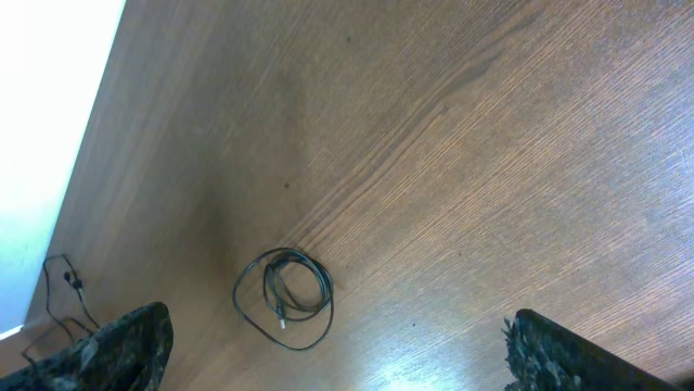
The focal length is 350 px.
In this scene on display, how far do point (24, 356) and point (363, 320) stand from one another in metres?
1.006

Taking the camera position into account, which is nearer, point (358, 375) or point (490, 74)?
point (490, 74)

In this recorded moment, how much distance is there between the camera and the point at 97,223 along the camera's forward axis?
0.639m

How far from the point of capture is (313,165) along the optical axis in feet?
1.320

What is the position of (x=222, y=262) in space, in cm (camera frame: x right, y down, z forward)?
(-17.6, 9.8, 51.1)

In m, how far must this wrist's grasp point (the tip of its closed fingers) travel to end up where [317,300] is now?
0.370

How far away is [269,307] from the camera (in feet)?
1.610

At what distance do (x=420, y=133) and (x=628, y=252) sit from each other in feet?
0.660

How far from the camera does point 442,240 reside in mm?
357

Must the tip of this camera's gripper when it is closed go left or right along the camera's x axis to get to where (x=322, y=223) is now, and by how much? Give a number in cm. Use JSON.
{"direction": "left", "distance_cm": 2.5}

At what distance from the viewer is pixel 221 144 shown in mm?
458

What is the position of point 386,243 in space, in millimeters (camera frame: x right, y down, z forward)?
(46, 53, 386)

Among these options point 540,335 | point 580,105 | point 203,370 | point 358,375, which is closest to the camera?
point 540,335

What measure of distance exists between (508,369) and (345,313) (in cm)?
18.6

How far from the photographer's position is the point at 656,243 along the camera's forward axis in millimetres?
279

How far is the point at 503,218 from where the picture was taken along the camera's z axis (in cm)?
32.6

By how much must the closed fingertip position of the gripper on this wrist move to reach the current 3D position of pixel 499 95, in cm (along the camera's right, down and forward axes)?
(13.4, -12.1, 20.8)

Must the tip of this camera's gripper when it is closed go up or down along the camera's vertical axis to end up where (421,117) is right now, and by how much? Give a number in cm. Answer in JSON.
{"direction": "up", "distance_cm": 10.8}

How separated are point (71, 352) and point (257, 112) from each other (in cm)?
38.1

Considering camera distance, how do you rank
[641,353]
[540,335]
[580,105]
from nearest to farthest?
1. [540,335]
2. [580,105]
3. [641,353]

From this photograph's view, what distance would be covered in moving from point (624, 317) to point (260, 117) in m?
0.412

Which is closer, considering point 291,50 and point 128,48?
point 291,50

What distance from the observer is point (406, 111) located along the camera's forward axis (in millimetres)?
341

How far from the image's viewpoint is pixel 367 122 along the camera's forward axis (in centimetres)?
36.2

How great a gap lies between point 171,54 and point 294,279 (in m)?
0.335

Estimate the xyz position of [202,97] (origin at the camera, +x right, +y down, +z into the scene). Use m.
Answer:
(-0.184, -0.126, 0.454)

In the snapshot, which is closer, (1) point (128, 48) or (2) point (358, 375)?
(2) point (358, 375)
